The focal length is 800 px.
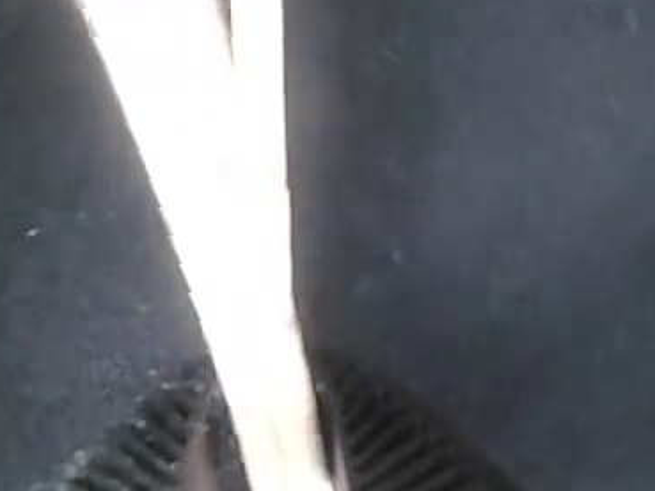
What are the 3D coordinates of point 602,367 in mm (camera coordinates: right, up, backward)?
(44, -20, -126)

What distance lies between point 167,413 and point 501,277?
53 mm

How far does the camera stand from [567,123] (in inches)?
4.43

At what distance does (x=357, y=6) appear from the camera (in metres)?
0.108

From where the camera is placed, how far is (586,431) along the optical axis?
0.429 feet

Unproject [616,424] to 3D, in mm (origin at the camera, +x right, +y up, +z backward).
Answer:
(48, -30, -130)

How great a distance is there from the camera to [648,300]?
122mm

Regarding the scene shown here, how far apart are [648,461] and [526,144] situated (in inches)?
2.37

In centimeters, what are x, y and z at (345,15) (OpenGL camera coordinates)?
(0.2, 3.1, -10.8)

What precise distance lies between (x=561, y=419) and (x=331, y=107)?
64 mm

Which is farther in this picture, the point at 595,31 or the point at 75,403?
the point at 75,403

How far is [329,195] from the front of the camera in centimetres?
11.7

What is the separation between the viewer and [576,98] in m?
0.111

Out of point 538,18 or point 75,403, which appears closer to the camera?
point 538,18

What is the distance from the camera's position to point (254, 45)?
11.0cm

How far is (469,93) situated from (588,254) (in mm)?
31

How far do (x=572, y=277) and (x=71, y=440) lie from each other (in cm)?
8.6

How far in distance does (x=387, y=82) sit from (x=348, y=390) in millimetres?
45

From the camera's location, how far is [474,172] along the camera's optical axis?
0.116 metres

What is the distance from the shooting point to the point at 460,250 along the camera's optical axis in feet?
0.394
